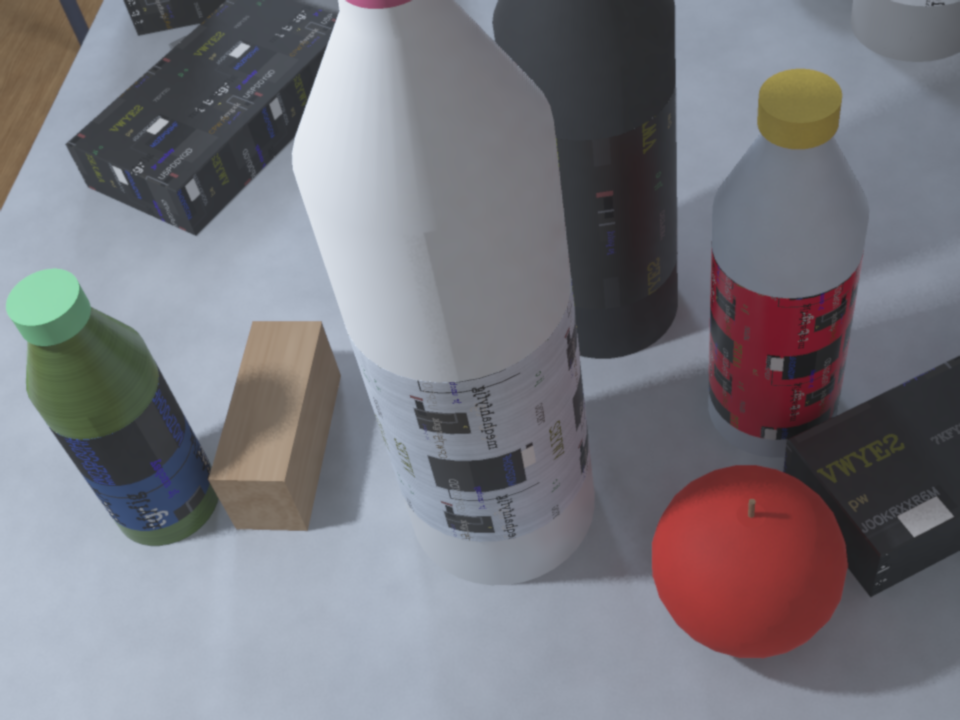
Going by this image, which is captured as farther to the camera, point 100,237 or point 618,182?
point 100,237

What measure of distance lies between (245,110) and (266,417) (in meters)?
0.235

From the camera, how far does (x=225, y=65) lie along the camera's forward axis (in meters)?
0.774

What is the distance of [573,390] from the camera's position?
1.647 ft

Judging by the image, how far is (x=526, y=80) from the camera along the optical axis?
0.409m

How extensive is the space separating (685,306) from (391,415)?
0.228 metres

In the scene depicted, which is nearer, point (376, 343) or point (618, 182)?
point (376, 343)

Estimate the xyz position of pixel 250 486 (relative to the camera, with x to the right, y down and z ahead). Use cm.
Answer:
(-10.5, 5.8, 57.6)

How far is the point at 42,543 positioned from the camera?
0.620m

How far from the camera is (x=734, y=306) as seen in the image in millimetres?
525

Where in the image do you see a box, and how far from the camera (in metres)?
(207,112), 0.749 metres

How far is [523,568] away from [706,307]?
0.596 feet

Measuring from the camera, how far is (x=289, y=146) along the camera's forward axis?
2.550 ft

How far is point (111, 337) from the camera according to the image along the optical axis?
0.525 m

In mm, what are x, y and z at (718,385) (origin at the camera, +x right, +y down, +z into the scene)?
(110, 12, 581)

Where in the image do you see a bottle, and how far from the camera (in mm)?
(111, 411), 529 mm

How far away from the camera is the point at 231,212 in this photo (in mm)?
748

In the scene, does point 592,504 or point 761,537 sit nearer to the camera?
point 761,537
